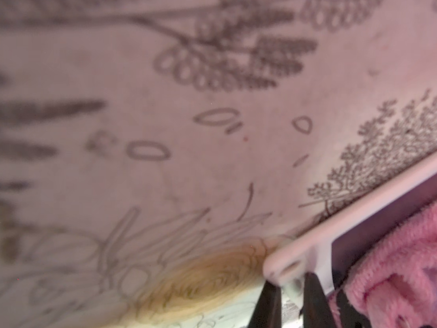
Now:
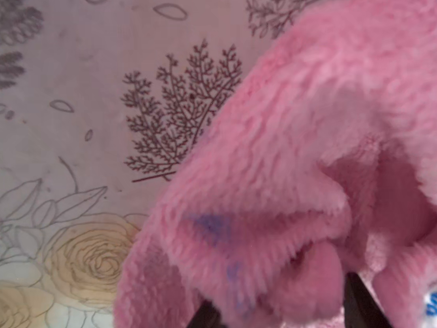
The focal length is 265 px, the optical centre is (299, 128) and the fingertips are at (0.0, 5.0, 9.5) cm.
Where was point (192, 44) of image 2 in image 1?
out of view
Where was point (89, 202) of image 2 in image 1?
[243, 229]
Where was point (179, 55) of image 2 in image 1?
[433, 92]
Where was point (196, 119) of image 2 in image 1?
[391, 152]
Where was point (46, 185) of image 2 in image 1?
[210, 215]
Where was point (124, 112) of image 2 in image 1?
[350, 140]
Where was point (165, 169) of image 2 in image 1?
[332, 194]
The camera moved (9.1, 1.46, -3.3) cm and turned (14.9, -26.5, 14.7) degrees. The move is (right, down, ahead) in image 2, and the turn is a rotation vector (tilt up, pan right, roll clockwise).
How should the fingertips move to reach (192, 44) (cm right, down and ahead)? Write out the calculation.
Same point in image 1: out of view, so can't triangulate
Depth: about 7.7 cm
Right of the camera = (x - centre x) * depth / focal length = (192 - 299) * 7.7 / 265 = -3.1 cm
Down from the camera = (y - centre y) * depth / focal length = (44 - 128) * 7.7 / 265 = -2.4 cm
Offset = (right, down, depth) - fingertips = (-3.1, -2.4, 7.7) - (0.0, 5.0, 9.5) = (-3.1, -7.4, -1.8) cm
If I closed now, would that point be between the fingertips? no
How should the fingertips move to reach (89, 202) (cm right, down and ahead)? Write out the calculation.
Same point in image 1: (243, 229)
Lens distortion: small
Corrected for the turn = (243, 229) rotated by (-14.9, 26.5, -14.7) degrees = (412, 321)
Disparity in x = 412 - 89 = 323 px
Pixels from centre = 412 - 299 = 113 px
Depth = (focal length * move right - pixels from centre * move ahead) / disparity = (265 * 9.1 - 113 * (-3.3)) / 323 = (2411.5 - (-372.9)) / 323 = 2784.4 / 323 = 8.6 cm
Right of the camera: about -6.8 cm
Down from the camera: about 2.2 cm
Offset = (right, down, depth) - fingertips = (-6.8, 2.2, 8.6) - (0.0, 5.0, 9.5) = (-6.8, -2.8, -0.9) cm
If I closed now, would that point be between the fingertips? no
